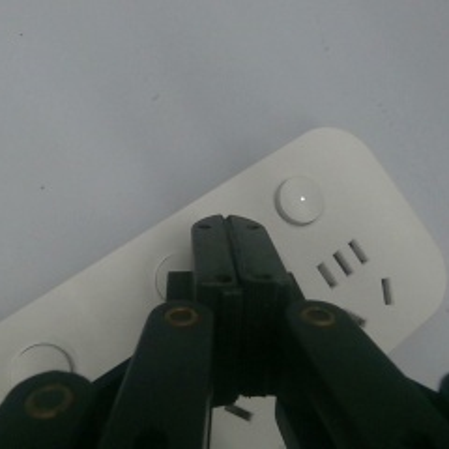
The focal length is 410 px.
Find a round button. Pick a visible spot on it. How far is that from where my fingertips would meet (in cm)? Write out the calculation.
Where the fingertips would meet: at (211, 248), depth ≈ 11.2 cm
Round button: at (300, 195), depth ≈ 12.6 cm
Ahead = object depth − fingertip depth = 12.6 − 11.2 = 1.4 cm
Right of the fingertips ≈ 2.9 cm
Down from the fingertips ≈ -1.5 cm
Total distance = √(ahead² + right² + down²) = √(1.4² + 2.9² + (-1.5)²) = 3.6 cm
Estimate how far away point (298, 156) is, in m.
0.131
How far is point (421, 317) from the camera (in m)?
0.126
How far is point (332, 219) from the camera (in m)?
0.128
